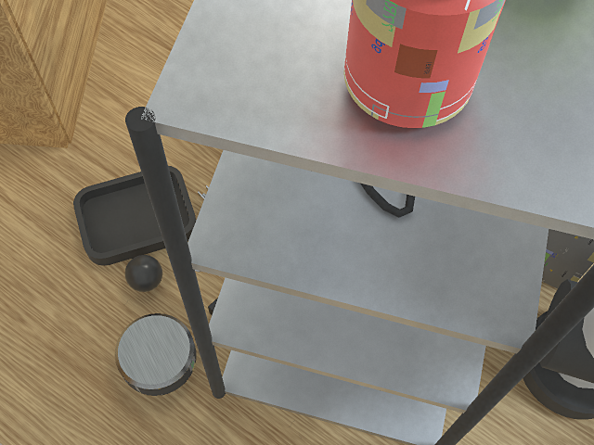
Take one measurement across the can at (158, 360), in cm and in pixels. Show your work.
Physical span ≈ 8.8 cm
Opposite edges: (137, 318), (173, 390)
Span in the image = √((173 - 137)² + (390 - 318)²) = 80 px
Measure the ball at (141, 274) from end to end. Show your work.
Physical span ≈ 4.1 cm
Opposite edges: (130, 286), (156, 260)
Span in the image = √((156 - 130)² + (286 - 260)²) = 37 px
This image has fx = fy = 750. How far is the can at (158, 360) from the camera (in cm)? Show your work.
Distance from the camera = focal length × physical span / span in the image = 750 × 8.8 / 80 = 82.5 cm
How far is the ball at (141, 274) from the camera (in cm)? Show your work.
Distance from the camera = focal length × physical span / span in the image = 750 × 4.1 / 37 = 83.1 cm
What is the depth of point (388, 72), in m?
0.334
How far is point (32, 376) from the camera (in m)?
0.829
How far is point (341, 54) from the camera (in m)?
0.392
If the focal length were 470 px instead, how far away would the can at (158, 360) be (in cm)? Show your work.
Distance from the camera = focal length × physical span / span in the image = 470 × 8.8 / 80 = 51.7 cm
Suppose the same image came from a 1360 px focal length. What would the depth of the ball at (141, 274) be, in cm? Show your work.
Distance from the camera = focal length × physical span / span in the image = 1360 × 4.1 / 37 = 150.7 cm
